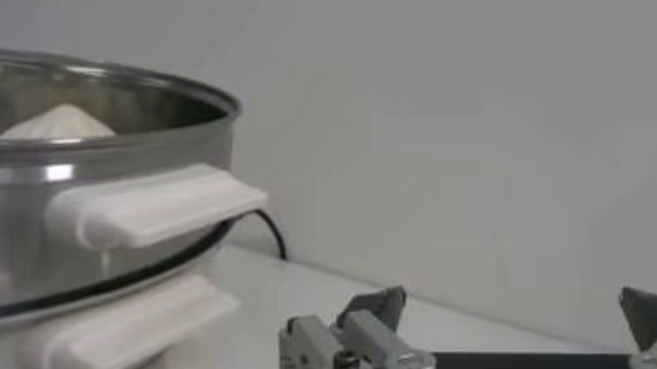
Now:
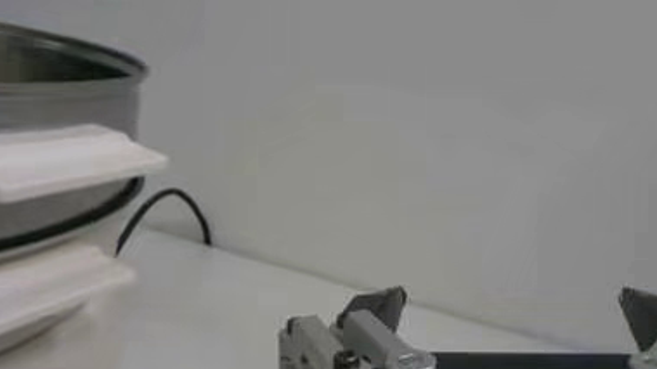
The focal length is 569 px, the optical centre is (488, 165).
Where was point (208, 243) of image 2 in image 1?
[284, 258]
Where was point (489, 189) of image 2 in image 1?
[555, 204]
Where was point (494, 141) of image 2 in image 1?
[560, 156]
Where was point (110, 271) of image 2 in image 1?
[216, 301]
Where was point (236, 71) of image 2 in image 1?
[308, 94]
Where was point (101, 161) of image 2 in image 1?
[213, 201]
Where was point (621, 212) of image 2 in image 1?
out of view
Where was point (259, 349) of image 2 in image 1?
hidden
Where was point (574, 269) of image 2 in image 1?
[642, 283]
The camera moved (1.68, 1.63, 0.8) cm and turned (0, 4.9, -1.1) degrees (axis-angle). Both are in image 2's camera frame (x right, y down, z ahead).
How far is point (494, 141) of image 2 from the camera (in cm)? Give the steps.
Match in image 1: (560, 156)
Lens distortion: small
With the camera's turn undone = (560, 156) rotated by (0, -4.9, 1.1) degrees = (511, 157)
Parallax in x = 511 − 494 = 17 px
Pixels from centre = 511 − 488 = 23 px
Depth = (focal length × move right − pixels from centre × move ahead) ÷ parallax = (569 × 1.68 − 23 × 0.8) ÷ 17 = (955.92 − 18.4) ÷ 17 = 937.52 ÷ 17 = 55.1 cm
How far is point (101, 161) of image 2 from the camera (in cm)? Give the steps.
Match in image 1: (213, 201)
Lens distortion: small
With the camera's turn undone = (213, 201) rotated by (0, -4.9, 1.1) degrees = (150, 197)
Parallax in x = 150 − 101 = 49 px
Pixels from centre = 150 − 488 = -338 px
Depth = (focal length × move right − pixels from centre × move ahead) ÷ parallax = (569 × 1.68 − (-338) × 0.8) ÷ 49 = (955.92 − (-270.4)) ÷ 49 = 1226.32 ÷ 49 = 25.0 cm
